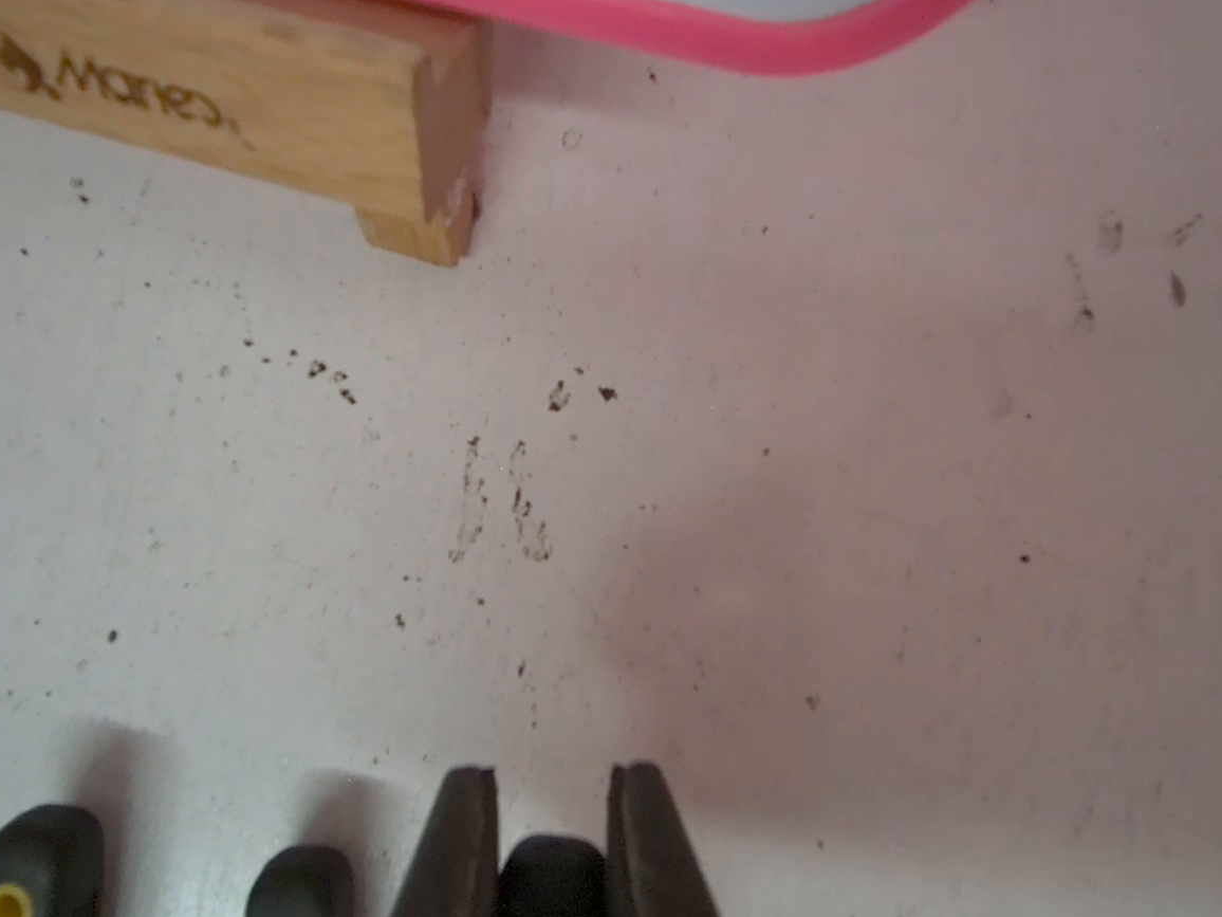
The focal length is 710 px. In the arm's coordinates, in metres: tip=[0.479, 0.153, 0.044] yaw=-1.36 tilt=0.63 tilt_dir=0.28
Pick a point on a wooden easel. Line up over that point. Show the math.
Wooden easel: pixel (135, 68)
Going straight down, the gripper lands at: (573, 809)
Error right in the image ~ -0.058 m
Error up in the image ~ 0.091 m
Image right, in the arm's axes = (cos(yaw), sin(yaw)) = (cos(-1.36), sin(-1.36)) = (0.209, -0.978)
Image up, in the arm's axes = (-sin(yaw), cos(yaw)) = (0.978, 0.209)
Move = error right * image right + error up * image up = -0.058 * (0.209, -0.978) + 0.091 * (0.978, 0.209) = (0.077, 0.076) m
Goal = tip + move = (0.479, 0.153) + (0.077, 0.076) = (0.556, 0.229) m
Length of the move = sqrt(0.077**2 + 0.076**2) = 0.108 m
Lined up to begin with (within 0.02 m)? 0.108 >= 0.02, so no
